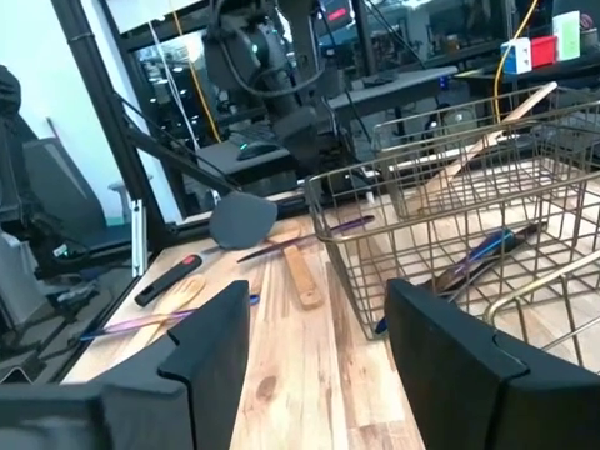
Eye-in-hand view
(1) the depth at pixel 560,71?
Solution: approximately 226.5 centimeters
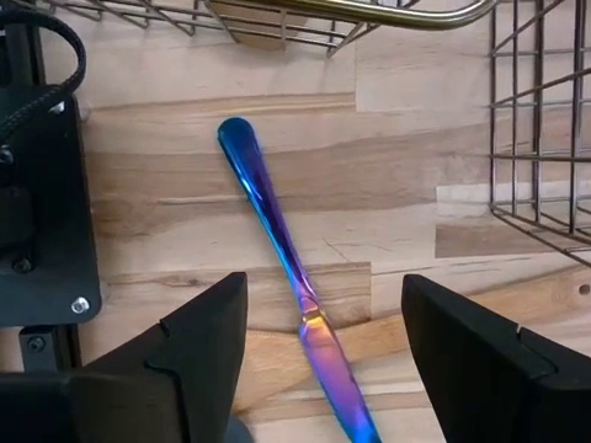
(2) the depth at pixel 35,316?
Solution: approximately 21.7 centimeters
